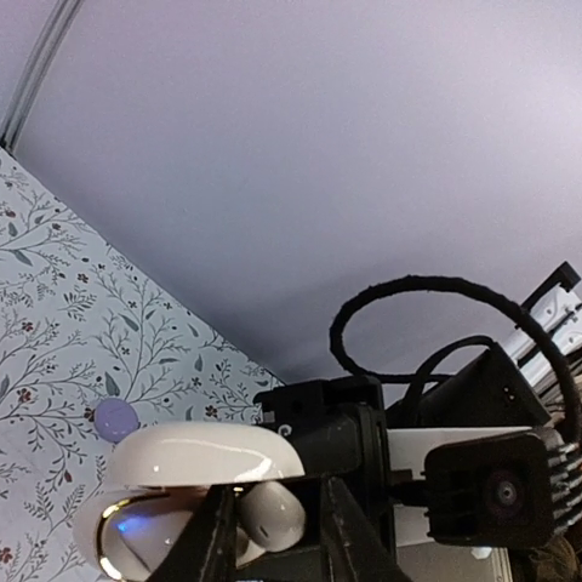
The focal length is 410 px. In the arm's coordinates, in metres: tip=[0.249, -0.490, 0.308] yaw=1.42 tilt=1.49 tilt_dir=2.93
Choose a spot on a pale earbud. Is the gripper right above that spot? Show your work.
Pale earbud: at (273, 518)
Going straight down, the gripper lands at: (277, 494)
Error right in the image ≈ -0.002 m
Error up in the image ≈ -0.007 m
Image right, in the arm's axes = (cos(yaw), sin(yaw)) = (cos(1.42), sin(1.42)) = (0.150, 0.989)
Image up, in the arm's axes = (-sin(yaw), cos(yaw)) = (-0.989, 0.150)
Move = error right * image right + error up * image up = -0.002 * (0.150, 0.989) + (-0.007) * (-0.989, 0.150) = (0.007, -0.003) m
Goal = tip + move = (0.249, -0.490) + (0.007, -0.003) = (0.256, -0.493) m
Length of the move = sqrt(0.007^2 + (-0.003)^2) = 0.008 m
Lined up (within 0.02 m)? 0.008 < 0.02, so yes
